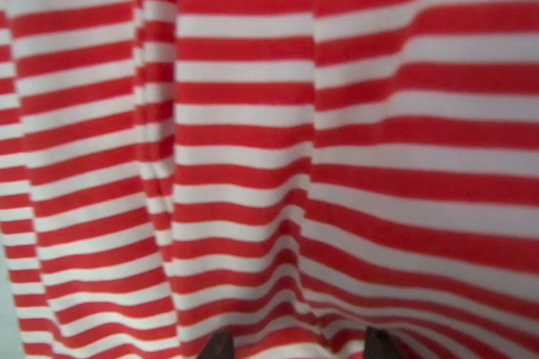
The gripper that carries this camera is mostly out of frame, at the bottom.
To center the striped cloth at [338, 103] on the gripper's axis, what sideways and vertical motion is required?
1.1 centimetres right, 6.4 centimetres up.
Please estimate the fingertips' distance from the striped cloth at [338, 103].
Approx. 6.6 centimetres.
